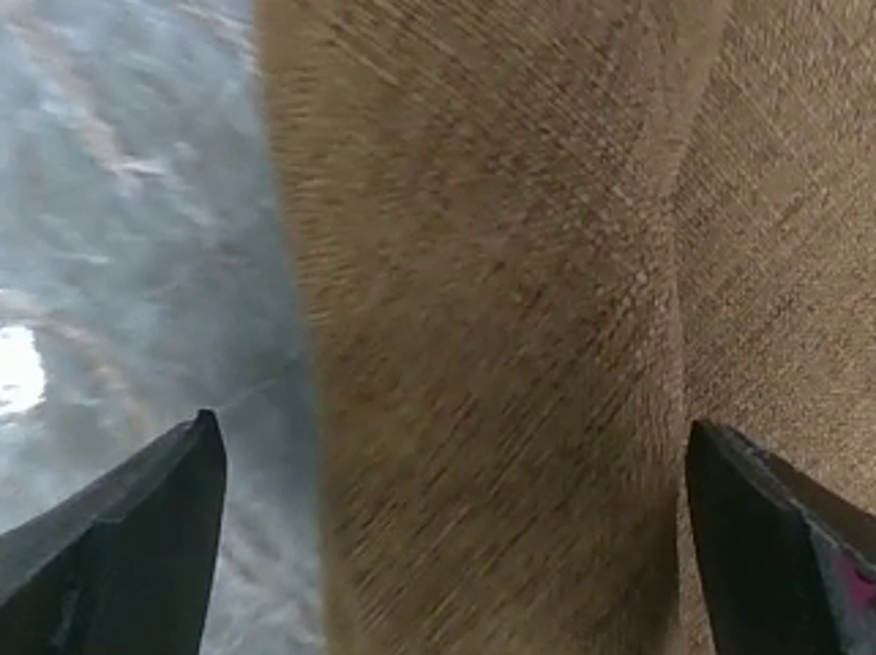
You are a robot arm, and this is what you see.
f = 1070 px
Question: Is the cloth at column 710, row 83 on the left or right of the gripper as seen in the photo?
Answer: Right

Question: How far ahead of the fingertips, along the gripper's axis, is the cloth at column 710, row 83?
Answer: 4 cm

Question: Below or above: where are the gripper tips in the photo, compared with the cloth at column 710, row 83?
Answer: Below

